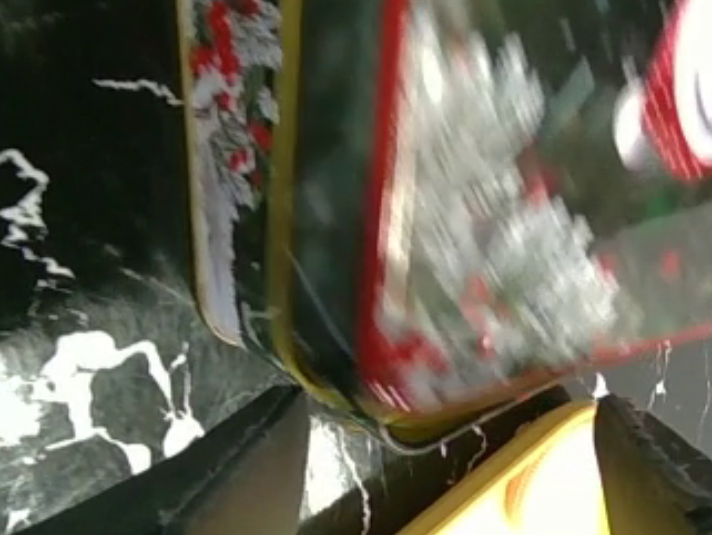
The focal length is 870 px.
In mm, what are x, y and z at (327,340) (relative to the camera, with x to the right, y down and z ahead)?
(-3, 9, 112)

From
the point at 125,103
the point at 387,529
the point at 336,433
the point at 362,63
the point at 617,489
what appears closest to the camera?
the point at 362,63

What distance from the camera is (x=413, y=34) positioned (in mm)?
101

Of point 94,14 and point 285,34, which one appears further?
point 94,14

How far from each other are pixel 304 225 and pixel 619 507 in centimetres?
6.3

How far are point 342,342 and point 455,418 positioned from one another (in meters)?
0.14

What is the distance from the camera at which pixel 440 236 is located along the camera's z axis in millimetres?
111

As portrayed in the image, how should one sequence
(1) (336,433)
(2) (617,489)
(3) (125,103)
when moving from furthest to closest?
(1) (336,433) → (3) (125,103) → (2) (617,489)

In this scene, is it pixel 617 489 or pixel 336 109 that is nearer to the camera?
pixel 336 109

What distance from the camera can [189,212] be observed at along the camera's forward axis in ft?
0.55

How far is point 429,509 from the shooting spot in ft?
0.80

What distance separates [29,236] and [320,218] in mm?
66

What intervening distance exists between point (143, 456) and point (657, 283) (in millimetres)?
108

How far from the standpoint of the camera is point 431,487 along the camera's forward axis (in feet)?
0.81

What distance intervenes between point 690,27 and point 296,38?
0.207 ft

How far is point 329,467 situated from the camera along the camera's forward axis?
0.715ft

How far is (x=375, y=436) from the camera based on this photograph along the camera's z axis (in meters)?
0.23

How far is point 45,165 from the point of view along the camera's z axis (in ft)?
0.49

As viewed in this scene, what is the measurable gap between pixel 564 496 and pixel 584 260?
179mm

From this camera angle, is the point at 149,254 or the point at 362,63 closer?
the point at 362,63

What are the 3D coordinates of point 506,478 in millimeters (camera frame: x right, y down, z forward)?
(44, 62, 249)

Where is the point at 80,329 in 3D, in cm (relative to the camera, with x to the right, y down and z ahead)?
(-4.9, 1.1, 16.3)

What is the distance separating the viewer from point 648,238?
13.6 centimetres
